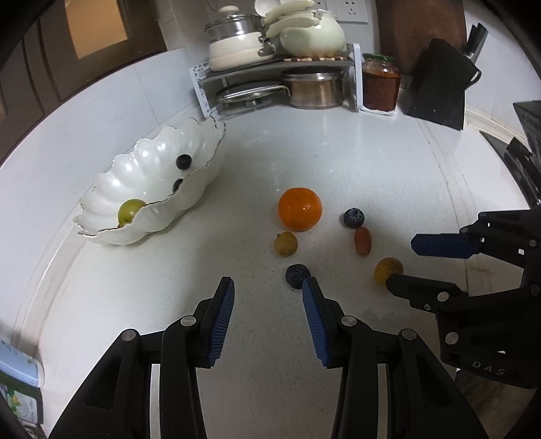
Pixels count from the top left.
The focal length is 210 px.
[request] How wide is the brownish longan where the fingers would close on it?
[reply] 23 mm
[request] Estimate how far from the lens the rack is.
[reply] 322 mm
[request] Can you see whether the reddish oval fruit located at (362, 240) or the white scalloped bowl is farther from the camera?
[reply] The white scalloped bowl
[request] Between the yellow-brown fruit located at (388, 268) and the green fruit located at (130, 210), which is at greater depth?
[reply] The green fruit
